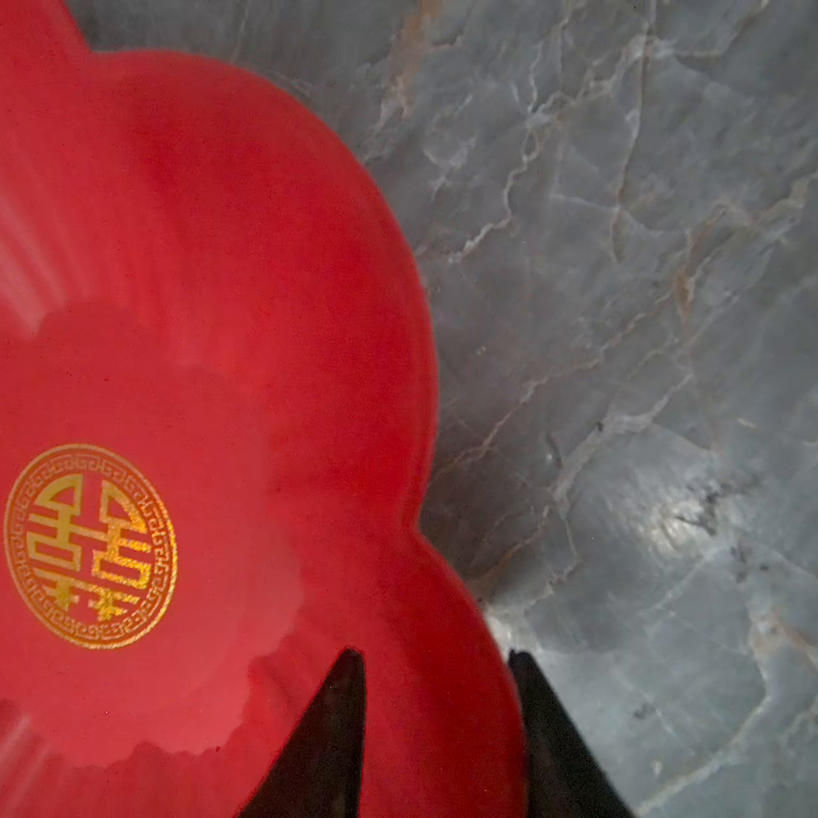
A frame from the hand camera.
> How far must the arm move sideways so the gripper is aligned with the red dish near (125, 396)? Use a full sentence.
The left/right displacement of the red dish relative to the tool tip is 8.9 cm to the left.
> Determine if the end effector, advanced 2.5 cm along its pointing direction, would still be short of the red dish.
Yes.
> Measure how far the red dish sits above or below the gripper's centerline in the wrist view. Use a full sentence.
The up/down offset of the red dish from the tool axis, in the gripper's own frame, is 3.0 cm up.
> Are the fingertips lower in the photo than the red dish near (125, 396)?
Yes.
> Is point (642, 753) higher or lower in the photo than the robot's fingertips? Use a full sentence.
In the photo, point (642, 753) appears lower than the robot's fingertips.
